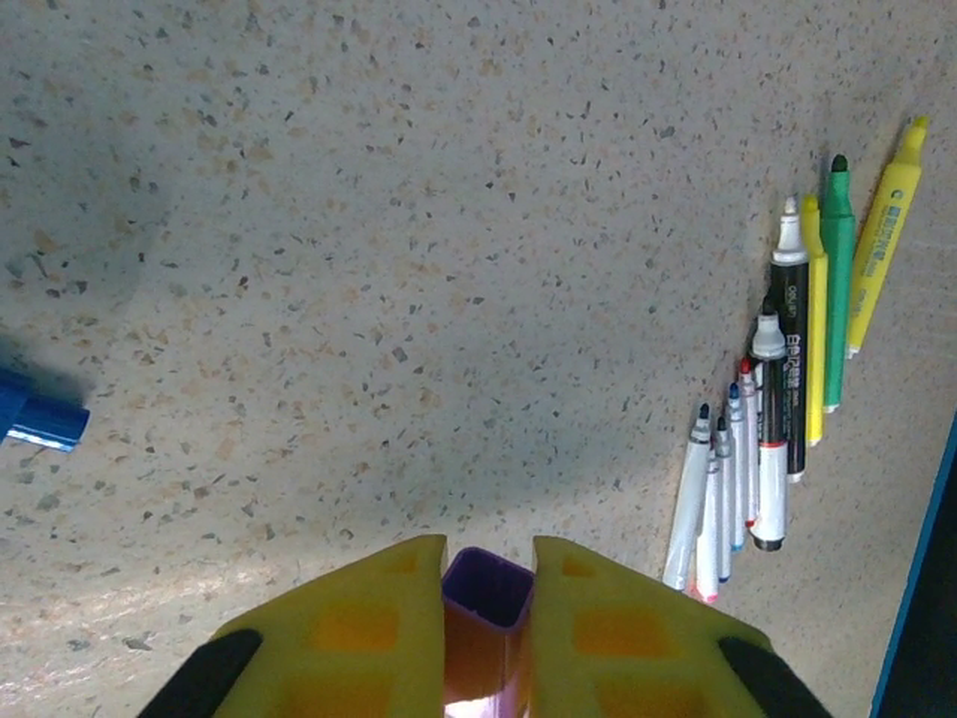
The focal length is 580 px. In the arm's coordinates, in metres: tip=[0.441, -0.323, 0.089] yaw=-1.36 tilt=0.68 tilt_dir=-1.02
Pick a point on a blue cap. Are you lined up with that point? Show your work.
Blue cap: at (38, 419)
Spot straight below the gripper: (486, 572)
Offset right in the picture ≈ -0.055 m
Offset up in the picture ≈ 0.019 m
Picture right, in the arm's axes = (cos(yaw), sin(yaw)) = (cos(-1.36), sin(-1.36)) = (0.209, -0.978)
Picture up, in the arm's axes = (-sin(yaw), cos(yaw)) = (0.978, 0.209)
Move = offset right × picture right + offset up × picture up = -0.055 × (0.209, -0.978) + 0.019 × (0.978, 0.209) = (0.007, 0.058) m
Target = tip + move = (0.441, -0.323) + (0.007, 0.058) = (0.448, -0.265) m
Distance to move = √(0.007² + 0.058²) = 0.058 m
Lined up (within 0.02 m)? 0.058 ≥ 0.02, so no
